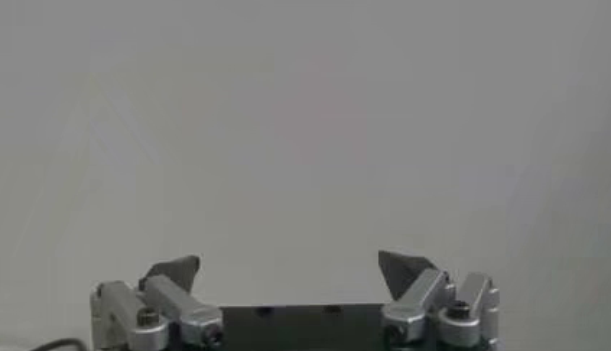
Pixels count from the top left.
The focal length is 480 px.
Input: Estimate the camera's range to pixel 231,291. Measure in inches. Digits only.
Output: 18.4
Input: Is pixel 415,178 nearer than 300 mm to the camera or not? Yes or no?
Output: no
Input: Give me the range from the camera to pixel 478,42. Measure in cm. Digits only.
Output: 43.1
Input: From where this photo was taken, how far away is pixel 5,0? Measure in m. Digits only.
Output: 0.406
